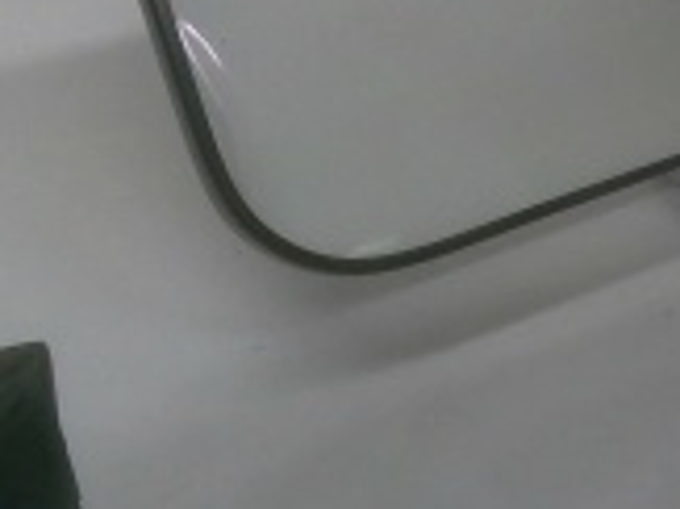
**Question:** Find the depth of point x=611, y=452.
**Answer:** Maybe 18.1 cm.

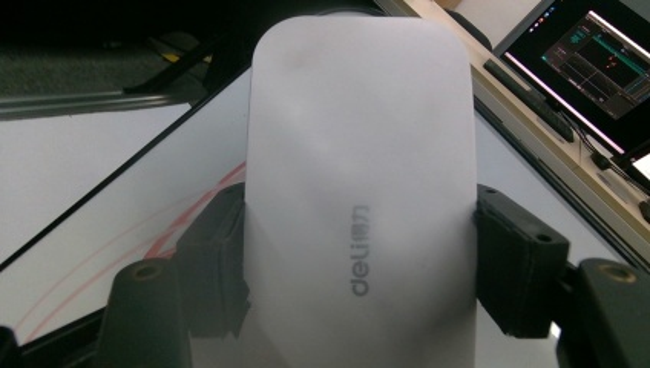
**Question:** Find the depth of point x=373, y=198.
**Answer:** Maybe 8.4 cm.

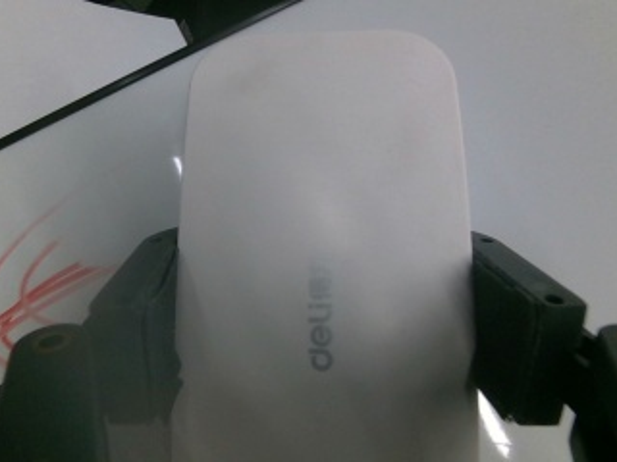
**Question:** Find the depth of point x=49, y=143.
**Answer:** Maybe 11.9 cm.

